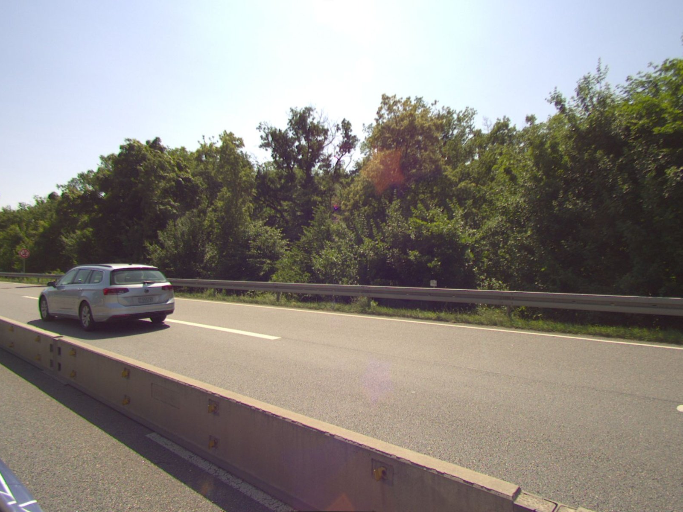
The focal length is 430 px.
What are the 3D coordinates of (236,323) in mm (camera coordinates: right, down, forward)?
(-2576, 1606, 10330)

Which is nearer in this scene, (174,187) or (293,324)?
(293,324)

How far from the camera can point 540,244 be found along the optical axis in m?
10.6

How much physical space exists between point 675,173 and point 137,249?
31563 mm

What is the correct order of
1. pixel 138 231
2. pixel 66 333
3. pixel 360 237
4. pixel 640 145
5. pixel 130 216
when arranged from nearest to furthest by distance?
1. pixel 66 333
2. pixel 640 145
3. pixel 360 237
4. pixel 138 231
5. pixel 130 216

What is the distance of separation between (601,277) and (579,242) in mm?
1149

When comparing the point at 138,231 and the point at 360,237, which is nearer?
the point at 360,237

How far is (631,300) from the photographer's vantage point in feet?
26.8

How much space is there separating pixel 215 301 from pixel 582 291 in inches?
333

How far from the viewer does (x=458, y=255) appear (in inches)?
541

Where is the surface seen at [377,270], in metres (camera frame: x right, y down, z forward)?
(1.26, 0.51, 15.15)

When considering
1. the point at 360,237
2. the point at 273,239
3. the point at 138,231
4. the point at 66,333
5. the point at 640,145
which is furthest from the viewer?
the point at 138,231

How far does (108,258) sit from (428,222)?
28.6m

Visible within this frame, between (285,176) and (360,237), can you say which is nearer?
(360,237)

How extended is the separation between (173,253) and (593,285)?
21265 millimetres

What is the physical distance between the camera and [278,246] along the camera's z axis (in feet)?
83.6

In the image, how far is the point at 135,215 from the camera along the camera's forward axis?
3467 cm

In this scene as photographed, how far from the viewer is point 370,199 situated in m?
19.5

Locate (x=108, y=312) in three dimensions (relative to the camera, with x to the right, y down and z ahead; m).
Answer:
(-4.64, 1.10, 8.35)

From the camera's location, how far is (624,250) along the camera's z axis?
10.3 meters

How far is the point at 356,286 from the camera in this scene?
15118mm

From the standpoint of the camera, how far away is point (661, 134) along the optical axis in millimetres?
9972

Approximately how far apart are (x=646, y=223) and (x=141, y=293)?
421 inches
